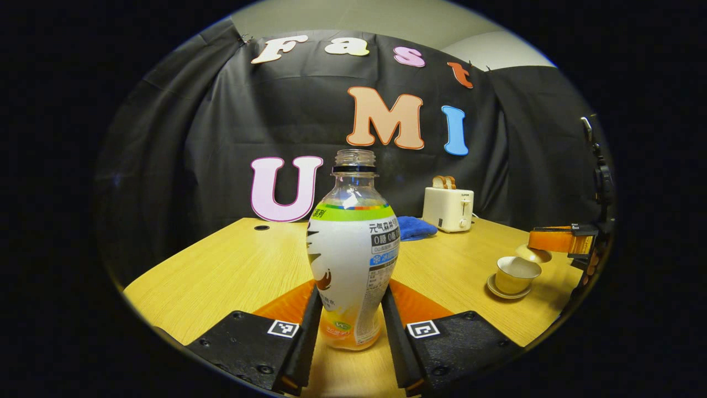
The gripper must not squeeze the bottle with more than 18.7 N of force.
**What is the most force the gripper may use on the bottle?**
The gripper may use at most 18.7 N of force.

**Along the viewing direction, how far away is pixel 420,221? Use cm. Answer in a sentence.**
Pixel 420,221 lies at roughly 58.7 cm from the camera.

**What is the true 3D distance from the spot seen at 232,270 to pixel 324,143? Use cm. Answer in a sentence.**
The actual distance between the spot seen at 232,270 and pixel 324,143 is close to 62.6 cm.

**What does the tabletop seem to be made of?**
The tabletop seems to be made of light-coloured wood or a wood-look material.

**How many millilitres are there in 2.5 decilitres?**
There are 250 millilitres in 2.5 decilitres.

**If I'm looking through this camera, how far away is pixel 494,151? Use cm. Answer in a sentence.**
The estimated depth of pixel 494,151 from the camera is 80.4 cm.

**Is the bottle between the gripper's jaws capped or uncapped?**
Uncapped, with an open top.

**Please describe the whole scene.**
A gripper with two black jaws is at a bottle with a colourful label, standing on a light wooden table. Behind it are a cream toaster with bread in it and a blue cloth, with a cup on a saucer to the right. Large colourful letters spelling "Fast U M I" are in front of or on a dark curtain at the back.

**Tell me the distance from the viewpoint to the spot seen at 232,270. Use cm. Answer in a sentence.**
The camera depth at the spot seen at 232,270 is 26.8 cm.

